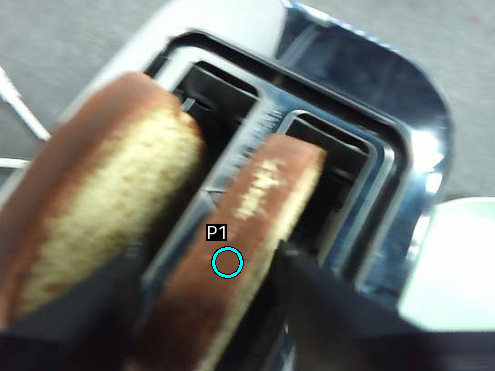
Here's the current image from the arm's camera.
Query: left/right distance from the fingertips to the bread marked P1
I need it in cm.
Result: 0.5 to the right
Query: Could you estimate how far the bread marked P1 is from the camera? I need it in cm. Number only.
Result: 11.7
